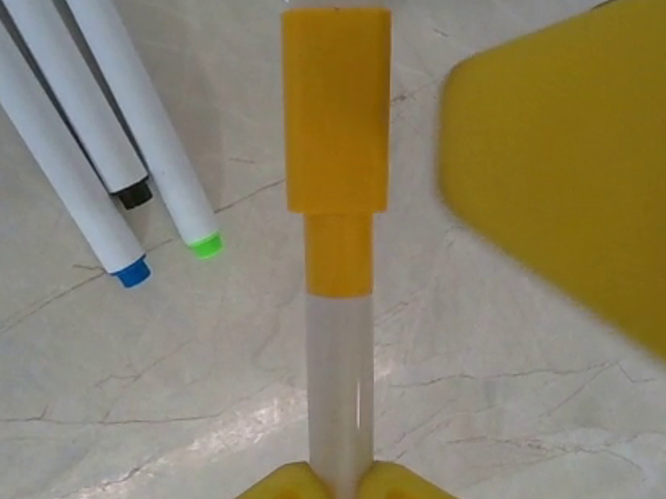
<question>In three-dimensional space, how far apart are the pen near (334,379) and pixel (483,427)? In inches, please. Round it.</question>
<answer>6 inches</answer>
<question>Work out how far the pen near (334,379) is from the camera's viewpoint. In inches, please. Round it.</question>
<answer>3 inches</answer>
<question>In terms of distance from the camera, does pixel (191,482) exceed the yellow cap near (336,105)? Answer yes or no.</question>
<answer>yes</answer>
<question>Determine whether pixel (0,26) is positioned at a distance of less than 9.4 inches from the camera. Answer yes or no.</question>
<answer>yes</answer>
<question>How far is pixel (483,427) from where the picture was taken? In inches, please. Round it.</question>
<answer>9 inches</answer>
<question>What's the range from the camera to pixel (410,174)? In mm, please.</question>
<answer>191 millimeters</answer>
